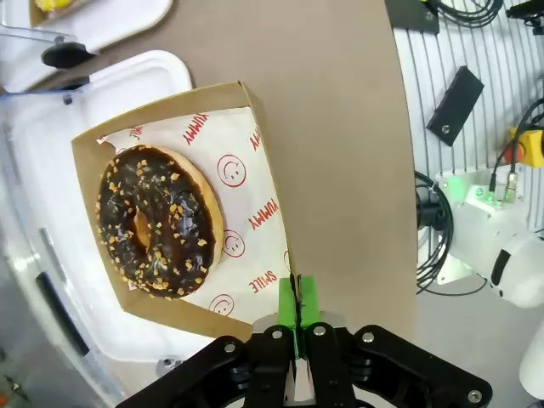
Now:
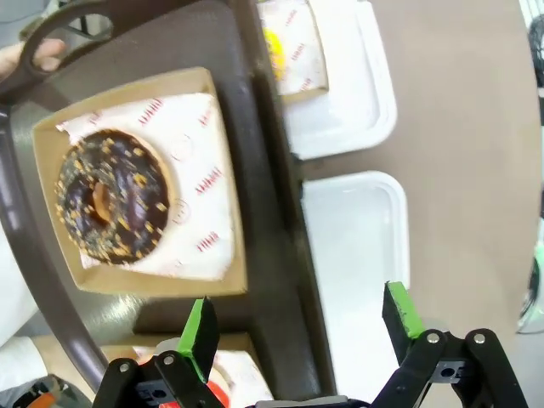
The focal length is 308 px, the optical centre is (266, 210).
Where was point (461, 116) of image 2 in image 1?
out of view
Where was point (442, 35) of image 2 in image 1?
out of view
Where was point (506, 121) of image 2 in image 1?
out of view
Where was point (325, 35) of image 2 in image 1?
out of view
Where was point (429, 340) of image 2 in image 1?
on the gripper
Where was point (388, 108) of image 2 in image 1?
out of view
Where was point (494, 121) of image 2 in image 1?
out of view
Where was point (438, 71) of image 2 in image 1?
out of view
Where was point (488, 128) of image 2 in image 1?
out of view
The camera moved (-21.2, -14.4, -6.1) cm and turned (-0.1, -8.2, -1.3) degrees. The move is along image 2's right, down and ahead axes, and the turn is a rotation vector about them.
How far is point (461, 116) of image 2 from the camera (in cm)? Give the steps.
Same point in image 1: out of view, so can't triangulate
Depth ≈ 36.4 cm
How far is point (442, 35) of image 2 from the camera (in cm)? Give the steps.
Same point in image 1: out of view, so can't triangulate
Depth ≈ 33.0 cm
